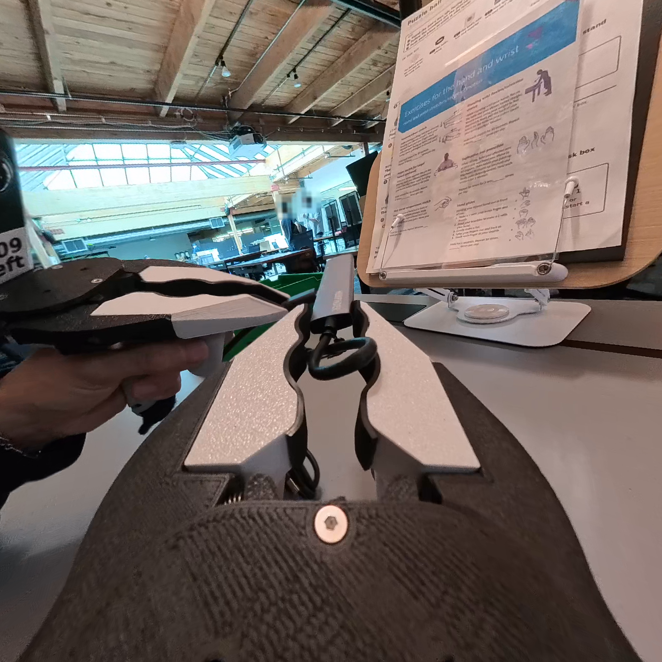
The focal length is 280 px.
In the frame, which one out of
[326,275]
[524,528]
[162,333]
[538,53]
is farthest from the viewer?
[538,53]

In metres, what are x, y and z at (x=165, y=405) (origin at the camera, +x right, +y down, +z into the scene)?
(-0.130, 0.059, 0.218)

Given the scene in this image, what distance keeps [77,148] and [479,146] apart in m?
6.741

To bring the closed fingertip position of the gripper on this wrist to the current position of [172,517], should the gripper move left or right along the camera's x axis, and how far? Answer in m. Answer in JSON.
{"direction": "left", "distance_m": 0.031}

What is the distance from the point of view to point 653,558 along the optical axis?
135mm

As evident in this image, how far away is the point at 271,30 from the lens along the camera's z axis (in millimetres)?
3596

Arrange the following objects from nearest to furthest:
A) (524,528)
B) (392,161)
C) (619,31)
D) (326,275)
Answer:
(524,528) < (326,275) < (619,31) < (392,161)

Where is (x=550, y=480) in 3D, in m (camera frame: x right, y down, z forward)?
(0.143, 0.097, 0.181)

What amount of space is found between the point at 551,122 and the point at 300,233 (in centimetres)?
439.1

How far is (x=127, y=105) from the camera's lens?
4.218 m

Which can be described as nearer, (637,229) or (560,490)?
(560,490)

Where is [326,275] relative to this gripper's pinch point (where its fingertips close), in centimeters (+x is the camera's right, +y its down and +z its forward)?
(-0.3, -2.0, 2.1)

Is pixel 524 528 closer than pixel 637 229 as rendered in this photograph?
Yes

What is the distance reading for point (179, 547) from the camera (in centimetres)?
4.7

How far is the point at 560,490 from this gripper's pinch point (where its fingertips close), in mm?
185

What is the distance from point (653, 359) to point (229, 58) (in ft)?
18.386

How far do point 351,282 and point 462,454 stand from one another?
0.371 feet

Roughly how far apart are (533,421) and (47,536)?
410mm

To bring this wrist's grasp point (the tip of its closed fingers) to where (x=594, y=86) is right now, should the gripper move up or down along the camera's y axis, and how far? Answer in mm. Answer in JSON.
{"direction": "up", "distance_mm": 220}

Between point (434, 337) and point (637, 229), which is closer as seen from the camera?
point (637, 229)

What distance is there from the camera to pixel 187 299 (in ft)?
0.526

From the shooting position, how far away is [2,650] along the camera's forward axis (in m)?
0.158

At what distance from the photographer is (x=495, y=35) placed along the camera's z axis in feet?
1.113

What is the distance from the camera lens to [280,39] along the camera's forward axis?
368.2cm

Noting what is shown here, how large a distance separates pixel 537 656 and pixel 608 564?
6.47 inches

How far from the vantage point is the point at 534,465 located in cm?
6.3

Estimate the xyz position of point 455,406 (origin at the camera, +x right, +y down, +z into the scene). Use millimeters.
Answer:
(35, 21, 77)
